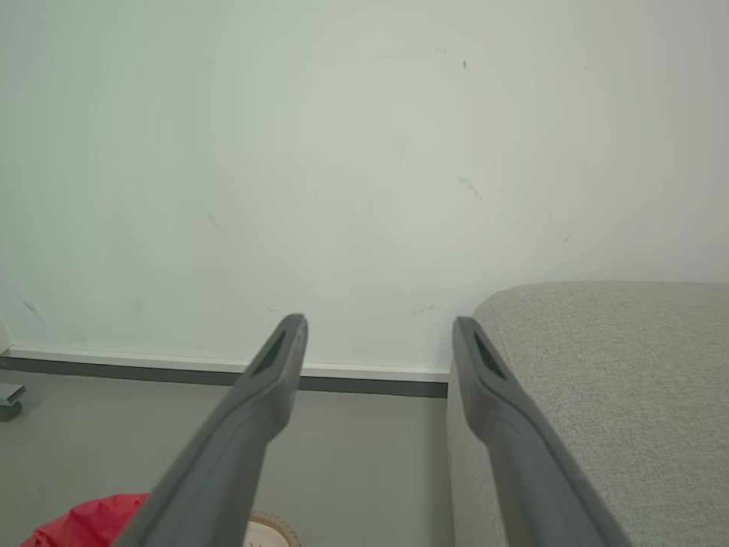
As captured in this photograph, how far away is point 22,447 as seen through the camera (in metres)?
0.685

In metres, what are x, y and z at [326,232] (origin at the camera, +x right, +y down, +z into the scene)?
(-0.066, -0.068, 0.638)

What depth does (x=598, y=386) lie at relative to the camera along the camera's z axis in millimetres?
286

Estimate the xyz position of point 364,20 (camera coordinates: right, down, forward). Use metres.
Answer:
(-0.001, -0.334, 0.506)

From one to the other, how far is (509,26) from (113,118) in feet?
1.972

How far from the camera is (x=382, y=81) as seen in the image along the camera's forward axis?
53.3 cm

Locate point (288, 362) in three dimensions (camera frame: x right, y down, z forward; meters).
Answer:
(-0.019, 0.021, 0.089)

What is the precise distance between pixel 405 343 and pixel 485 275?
0.673ft

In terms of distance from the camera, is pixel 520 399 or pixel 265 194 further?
pixel 265 194

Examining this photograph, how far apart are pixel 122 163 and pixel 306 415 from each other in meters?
0.555

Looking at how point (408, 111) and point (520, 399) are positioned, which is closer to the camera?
point (520, 399)

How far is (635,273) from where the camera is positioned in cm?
58.6

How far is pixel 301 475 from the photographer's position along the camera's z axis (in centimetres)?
61.1

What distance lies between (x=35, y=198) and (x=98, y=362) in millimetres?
363

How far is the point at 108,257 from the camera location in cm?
72.3

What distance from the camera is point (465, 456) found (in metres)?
0.359

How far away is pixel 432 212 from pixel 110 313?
69.1 centimetres

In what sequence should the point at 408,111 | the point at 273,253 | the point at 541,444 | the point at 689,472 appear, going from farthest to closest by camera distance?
the point at 273,253 → the point at 408,111 → the point at 689,472 → the point at 541,444

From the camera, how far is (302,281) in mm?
685

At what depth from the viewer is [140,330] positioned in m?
0.790

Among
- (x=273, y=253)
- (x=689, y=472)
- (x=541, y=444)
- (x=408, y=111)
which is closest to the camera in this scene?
(x=541, y=444)

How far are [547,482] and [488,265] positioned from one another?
0.592 metres

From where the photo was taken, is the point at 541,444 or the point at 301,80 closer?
the point at 541,444
